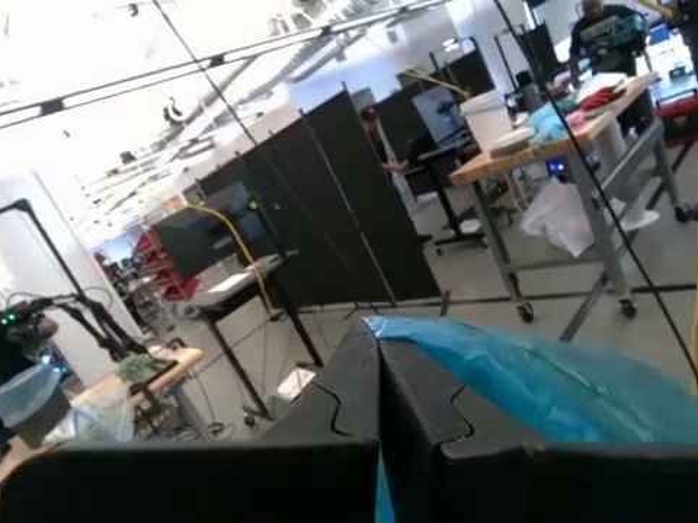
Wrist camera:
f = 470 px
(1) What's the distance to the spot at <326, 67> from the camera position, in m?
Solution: 4.726 meters.
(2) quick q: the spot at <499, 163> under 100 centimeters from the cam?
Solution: No.
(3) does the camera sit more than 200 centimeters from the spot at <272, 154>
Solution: Yes.
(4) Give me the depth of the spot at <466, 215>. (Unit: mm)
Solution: 4616 millimeters.
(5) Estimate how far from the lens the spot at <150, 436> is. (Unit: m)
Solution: 2.235 meters.
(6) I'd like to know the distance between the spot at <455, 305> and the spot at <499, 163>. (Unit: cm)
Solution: 130.6 centimeters.
